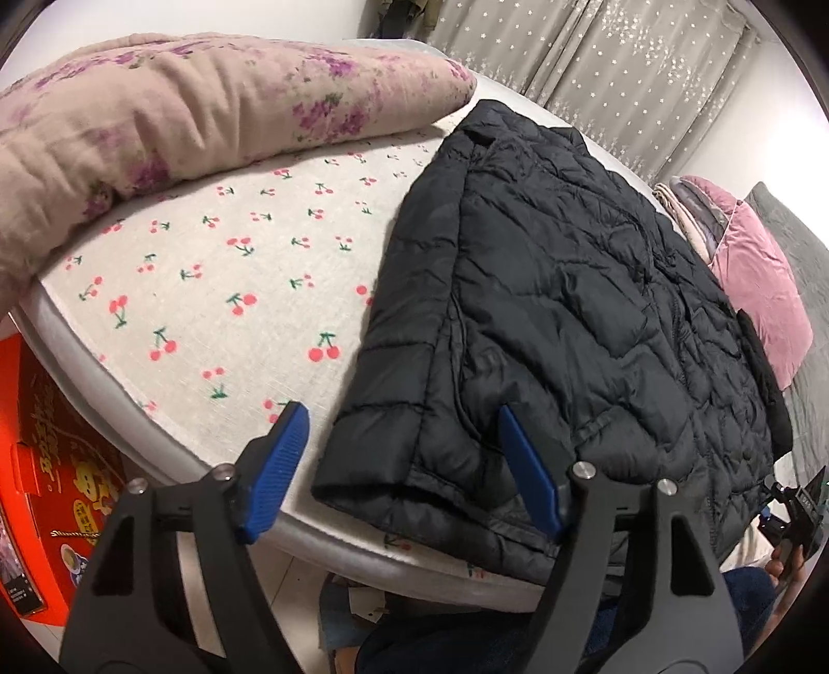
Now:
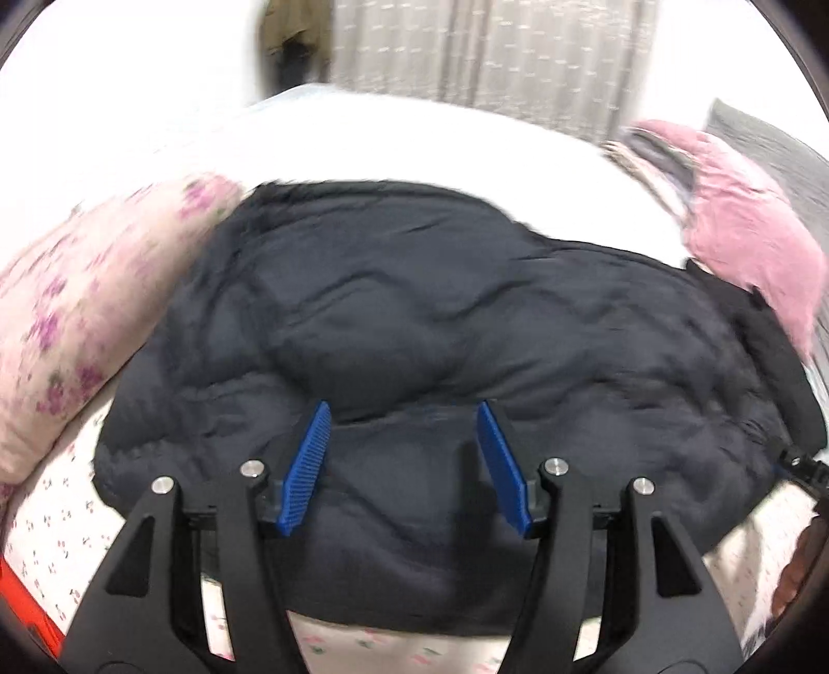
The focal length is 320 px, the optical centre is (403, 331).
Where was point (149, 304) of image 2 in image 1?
[416, 108]
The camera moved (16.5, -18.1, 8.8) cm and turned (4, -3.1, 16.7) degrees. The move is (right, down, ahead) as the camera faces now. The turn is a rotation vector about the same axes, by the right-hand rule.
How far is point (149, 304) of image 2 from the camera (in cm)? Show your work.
Match in image 1: (416, 108)
Lens distortion: too large to triangulate
Estimated depth ≈ 19.4 cm
